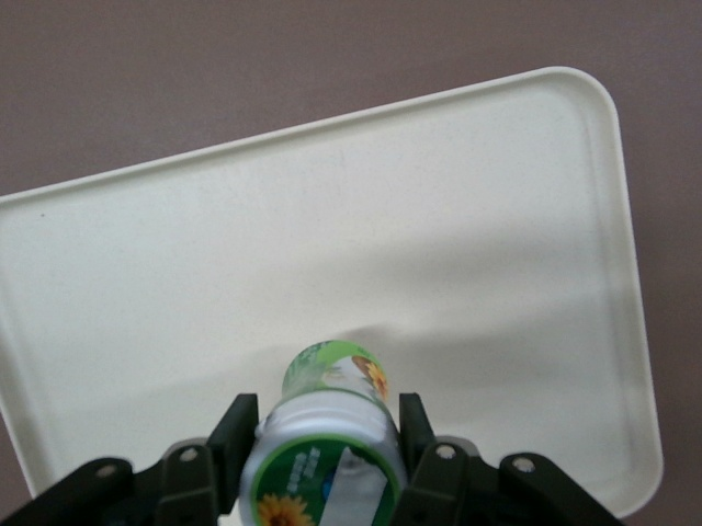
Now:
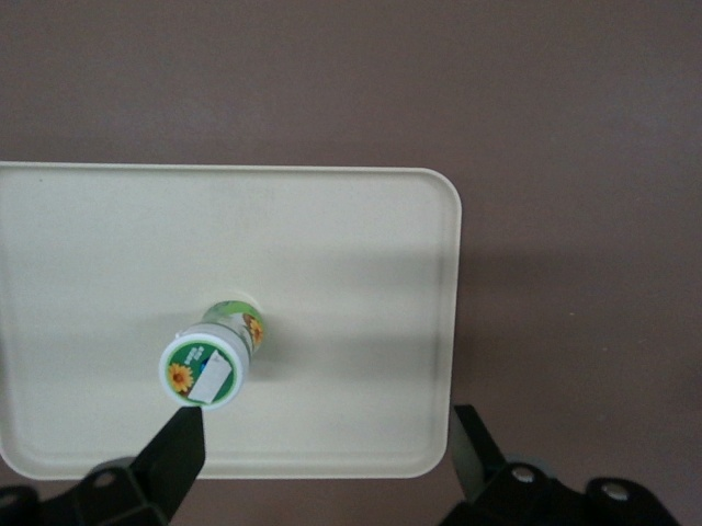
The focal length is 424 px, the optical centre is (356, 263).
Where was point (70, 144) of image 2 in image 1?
[69, 158]
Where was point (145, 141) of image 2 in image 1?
[161, 131]
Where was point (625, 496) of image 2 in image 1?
on the gripper
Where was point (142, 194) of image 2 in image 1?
[171, 201]
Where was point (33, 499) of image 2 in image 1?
on the gripper
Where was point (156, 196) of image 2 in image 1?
[189, 200]
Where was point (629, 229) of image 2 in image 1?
out of view
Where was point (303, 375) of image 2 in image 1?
[434, 401]
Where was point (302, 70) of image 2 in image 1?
out of view
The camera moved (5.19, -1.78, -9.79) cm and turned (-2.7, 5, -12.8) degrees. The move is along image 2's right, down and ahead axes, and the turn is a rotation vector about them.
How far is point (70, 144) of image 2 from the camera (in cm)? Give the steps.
In image 1: (69, 158)
Lens distortion: small
Without the rotation = (69, 158) rotated by (2.7, -5, 12.8) degrees = (42, 58)
Shift in y = 58 − 144 = -86 px
Pixels from centre = 58 − 263 = -205 px
Depth = (focal length × move down − pixels from centre × move ahead) / shift = (424 × (-1.78) − (-205) × (-9.79)) / (-86) = (-754.72 − 2006.95) / (-86) = -2761.67 / (-86) = 32.1 cm
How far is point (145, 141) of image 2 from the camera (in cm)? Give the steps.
In image 1: (161, 131)
Lens distortion: small
Without the rotation = (161, 131) rotated by (2.7, -5, 12.8) degrees = (150, 56)
Shift in y = 56 − 141 = -85 px
Pixels from centre = 56 − 263 = -207 px
Depth = (focal length × move down − pixels from centre × move ahead) / shift = (424 × (-1.78) − (-207) × (-9.79)) / (-85) = (-754.72 − 2026.53) / (-85) = -2781.25 / (-85) = 32.7 cm
